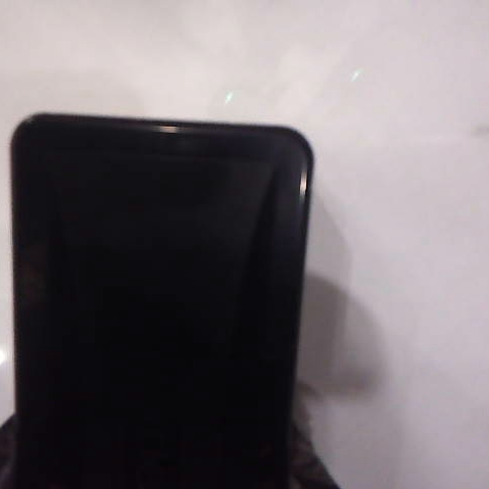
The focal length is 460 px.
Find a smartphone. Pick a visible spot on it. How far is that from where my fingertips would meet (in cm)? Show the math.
Where the fingertips would meet: at (159, 431), depth ≈ 11.1 cm
Smartphone: at (159, 230), depth ≈ 7.3 cm
Ahead = object depth − fingertip depth = 7.3 − 11.1 = -3.8 cm
Right of the fingertips ≈ 0.3 cm
Down from the fingertips ≈ -4.7 cm
Straight-line distance = √(ahead² + right² + down²) = √((-3.8)² + 0.3² + (-4.7)²) = 6.1 cm
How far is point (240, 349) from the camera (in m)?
0.077
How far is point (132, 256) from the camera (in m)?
0.074
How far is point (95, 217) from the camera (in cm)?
7.4
